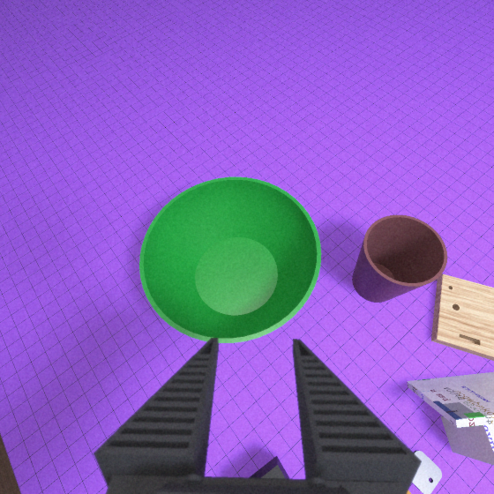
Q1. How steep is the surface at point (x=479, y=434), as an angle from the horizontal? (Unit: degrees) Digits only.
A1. 90

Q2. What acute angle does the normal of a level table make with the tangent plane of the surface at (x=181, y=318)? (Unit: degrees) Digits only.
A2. 23

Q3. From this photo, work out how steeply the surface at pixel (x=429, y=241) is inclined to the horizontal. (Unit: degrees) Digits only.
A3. 83

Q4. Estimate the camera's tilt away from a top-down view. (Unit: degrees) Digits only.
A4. 26

